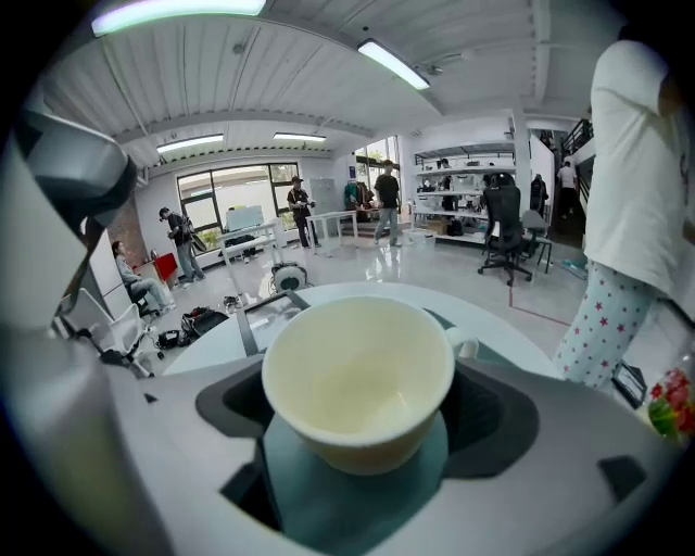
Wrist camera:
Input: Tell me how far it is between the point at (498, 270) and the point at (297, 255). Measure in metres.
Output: ~3.494 metres
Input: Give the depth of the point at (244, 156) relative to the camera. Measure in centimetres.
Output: ~324.2 centimetres
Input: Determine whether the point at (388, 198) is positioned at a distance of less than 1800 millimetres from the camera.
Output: no
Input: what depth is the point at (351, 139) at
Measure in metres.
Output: ~3.851 metres
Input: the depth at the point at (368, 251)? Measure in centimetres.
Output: ~306.4 centimetres
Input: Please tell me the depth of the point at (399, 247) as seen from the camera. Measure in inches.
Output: ~121.0 inches
